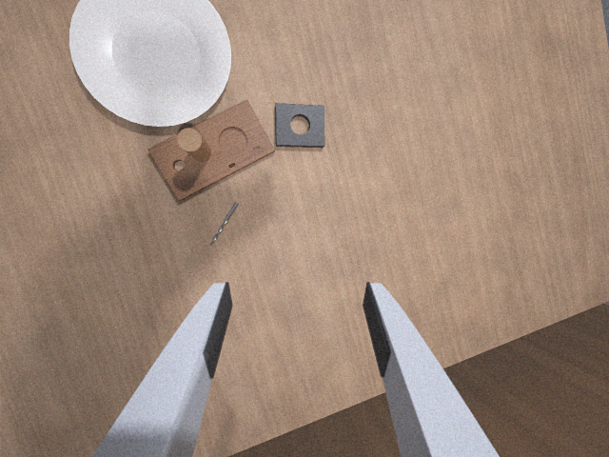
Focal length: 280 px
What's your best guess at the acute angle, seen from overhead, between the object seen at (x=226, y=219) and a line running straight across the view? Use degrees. About 58 degrees.
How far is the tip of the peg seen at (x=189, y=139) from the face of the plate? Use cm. About 7 cm.
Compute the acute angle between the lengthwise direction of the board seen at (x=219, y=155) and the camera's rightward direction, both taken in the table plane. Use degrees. About 29 degrees.
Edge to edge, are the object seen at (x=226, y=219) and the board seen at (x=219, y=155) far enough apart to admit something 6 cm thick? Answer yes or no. No.
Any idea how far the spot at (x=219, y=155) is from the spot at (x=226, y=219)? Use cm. About 9 cm.
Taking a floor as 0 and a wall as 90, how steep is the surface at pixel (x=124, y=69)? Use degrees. About 0 degrees.
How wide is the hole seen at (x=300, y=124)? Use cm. About 3 cm.
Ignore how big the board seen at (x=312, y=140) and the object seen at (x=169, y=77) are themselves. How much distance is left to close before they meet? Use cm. About 7 cm.
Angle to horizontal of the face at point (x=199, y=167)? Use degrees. About 1 degree.
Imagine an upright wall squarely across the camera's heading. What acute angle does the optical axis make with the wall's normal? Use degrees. About 80 degrees.
